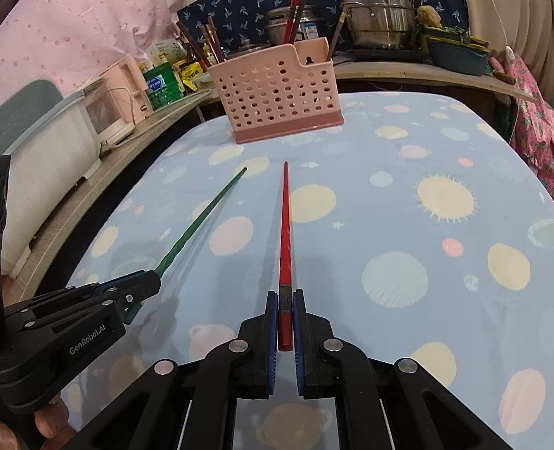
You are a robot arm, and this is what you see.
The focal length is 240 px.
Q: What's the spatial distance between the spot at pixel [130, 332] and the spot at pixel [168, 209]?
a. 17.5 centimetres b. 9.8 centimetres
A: a
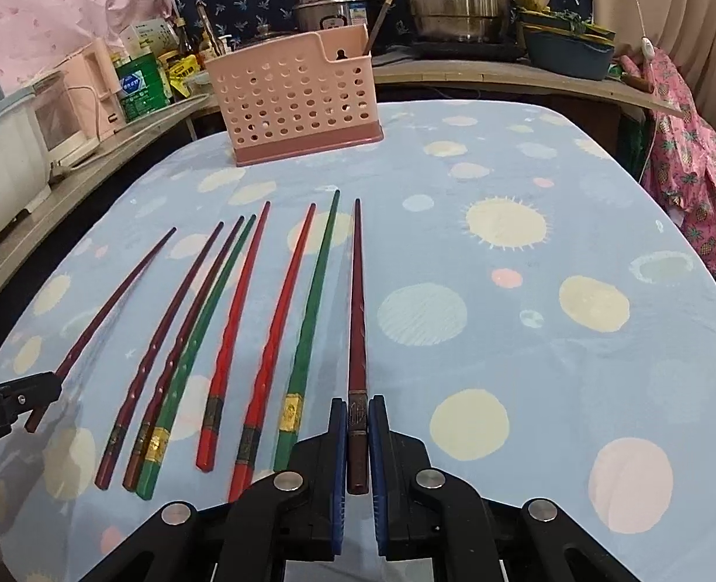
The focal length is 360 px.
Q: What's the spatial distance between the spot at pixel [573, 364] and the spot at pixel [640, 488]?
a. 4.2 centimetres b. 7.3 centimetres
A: b
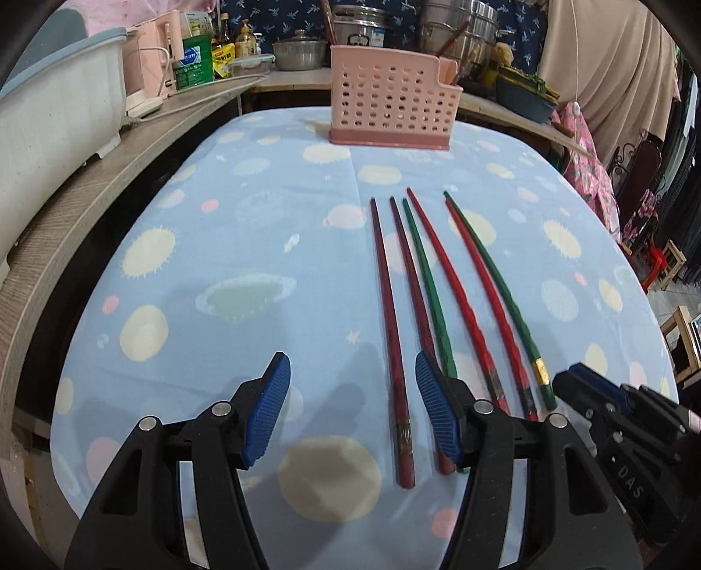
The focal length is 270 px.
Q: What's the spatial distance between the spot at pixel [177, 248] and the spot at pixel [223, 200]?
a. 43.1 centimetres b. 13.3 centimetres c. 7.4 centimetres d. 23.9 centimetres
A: c
